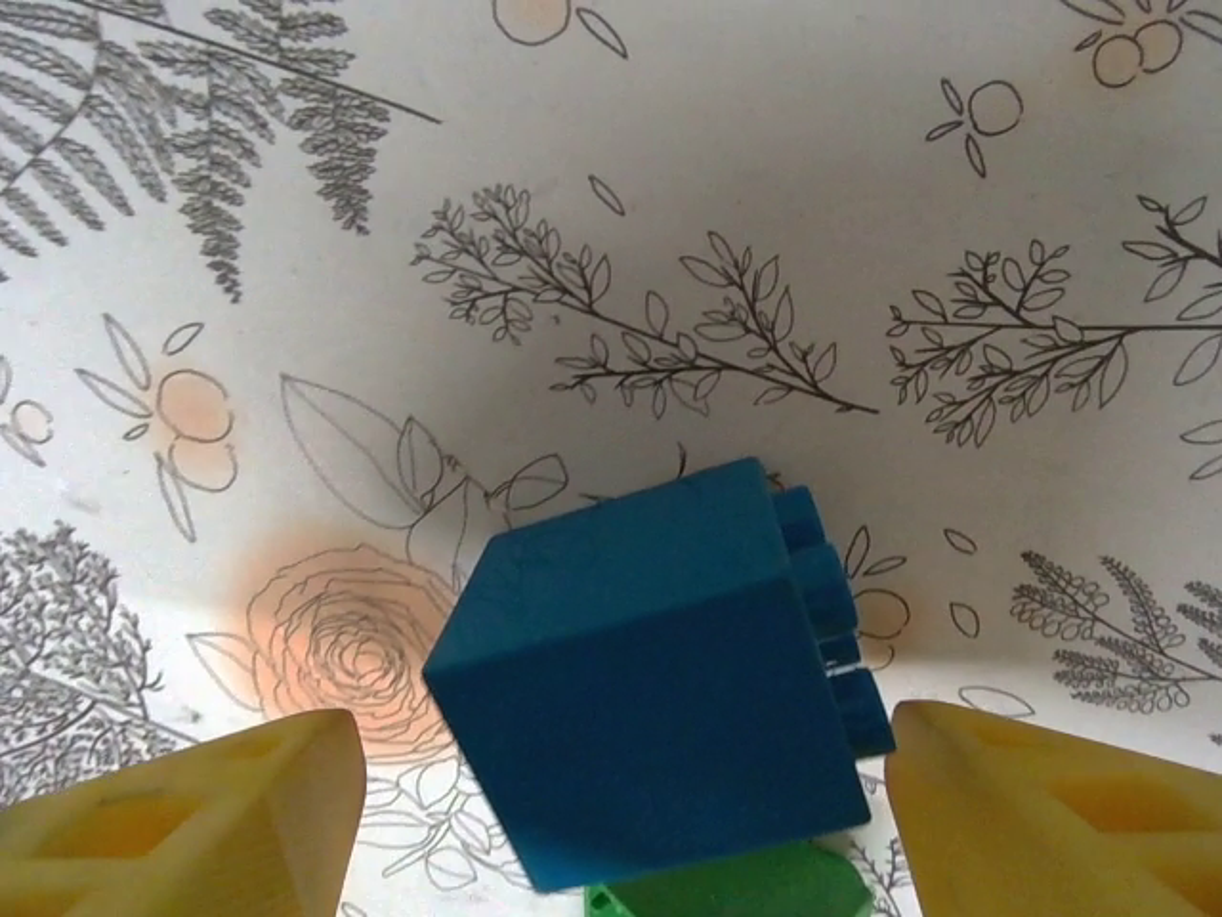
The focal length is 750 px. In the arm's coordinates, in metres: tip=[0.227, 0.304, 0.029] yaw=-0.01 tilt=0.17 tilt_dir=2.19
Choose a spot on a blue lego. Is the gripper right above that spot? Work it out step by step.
Blue lego: pixel (659, 702)
Where the gripper would land: (626, 742)
Error right in the picture ≈ 0.005 m
Error up in the picture ≈ 0.017 m
Picture right, in the arm's axes = (cos(yaw), sin(yaw)) = (cos(-0.01), sin(-0.01)) = (1.000, -0.010)
Picture up, in the arm's axes = (-sin(yaw), cos(yaw)) = (0.010, 1.000)
Move = error right * picture right + error up * picture up = 0.005 * (1.000, -0.010) + 0.017 * (0.010, 1.000) = (0.005, 0.017) m
Target = tip + move = (0.227, 0.304) + (0.005, 0.017) = (0.232, 0.321) m
Length of the move = sqrt(0.005^2 + 0.017^2) = 0.018 m
Lined up (within 0.02 m)? 0.018 < 0.02, so yes
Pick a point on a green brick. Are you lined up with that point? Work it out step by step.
Green brick: pixel (795, 879)
Where the gripper would land: (626, 742)
Error right in the picture ≈ 0.024 m
Error up in the picture ≈ -0.028 m
Picture right, in the arm's axes = (cos(yaw), sin(yaw)) = (cos(-0.01), sin(-0.01)) = (1.000, -0.010)
Picture up, in the arm's axes = (-sin(yaw), cos(yaw)) = (0.010, 1.000)
Move = error right * picture right + error up * picture up = 0.024 * (1.000, -0.010) + (-0.028) * (0.010, 1.000) = (0.024, -0.028) m
Target = tip + move = (0.227, 0.304) + (0.024, -0.028) = (0.251, 0.276) m
Length of the move = sqrt(0.024^2 + (-0.028)^2) = 0.037 m
Lined up (within 0.02 m)? 0.037 >= 0.02, so no
